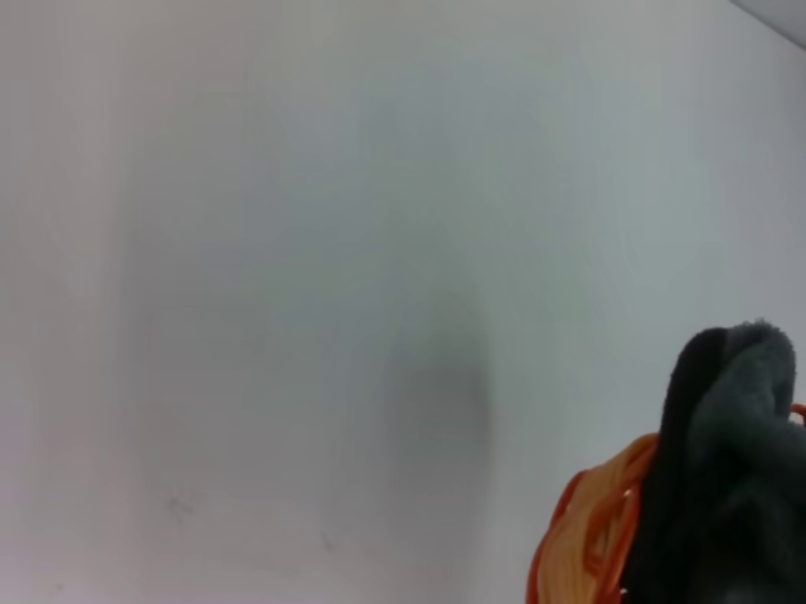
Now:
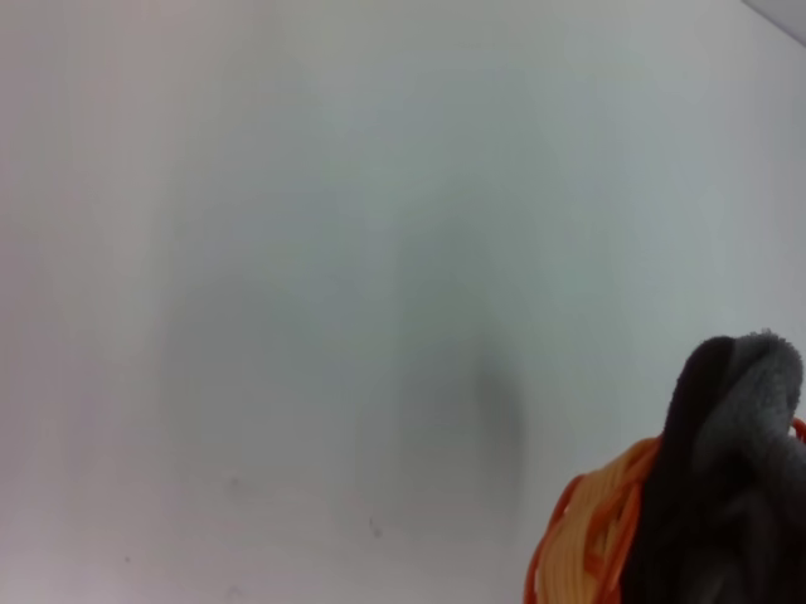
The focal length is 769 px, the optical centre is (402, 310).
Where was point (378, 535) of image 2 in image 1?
[346, 566]
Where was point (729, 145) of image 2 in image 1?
[707, 143]
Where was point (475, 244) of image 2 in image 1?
[441, 260]
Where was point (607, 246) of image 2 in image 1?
[581, 254]
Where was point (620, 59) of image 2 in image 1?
[589, 62]
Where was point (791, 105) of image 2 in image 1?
[771, 99]
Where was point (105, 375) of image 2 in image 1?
[46, 419]
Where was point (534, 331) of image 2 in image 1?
[506, 346]
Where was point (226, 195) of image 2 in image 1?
[172, 224]
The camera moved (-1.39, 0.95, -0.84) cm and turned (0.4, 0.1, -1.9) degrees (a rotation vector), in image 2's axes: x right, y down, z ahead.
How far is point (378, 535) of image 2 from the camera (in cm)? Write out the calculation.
In image 1: (346, 566)
Lens distortion: small
Corrected for the turn = (346, 566) rotated by (-0.4, -0.1, 1.9) degrees = (336, 570)
Parallax in x = 336 - 378 = -42 px
Pixels from centre = 336 - 402 = -66 px
Depth = (focal length * move right - pixels from centre * move ahead) / parallax = (769 * (-1.39) - (-66) * (-0.84)) / (-42) = (-1068.91 - 55.44) / (-42) = -1124.35 / (-42) = 26.8 cm
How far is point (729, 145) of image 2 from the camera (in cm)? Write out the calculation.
In image 1: (707, 143)
Lens distortion: small
Corrected for the turn = (707, 143) rotated by (-0.4, -0.1, 1.9) degrees = (710, 159)
Parallax in x = 710 - 729 = -19 px
Pixels from centre = 710 - 402 = 308 px
Depth = (focal length * move right - pixels from centre * move ahead) / parallax = (769 * (-1.39) - 308 * (-0.84)) / (-19) = (-1068.91 - (-258.72)) / (-19) = -810.19 / (-19) = 42.6 cm
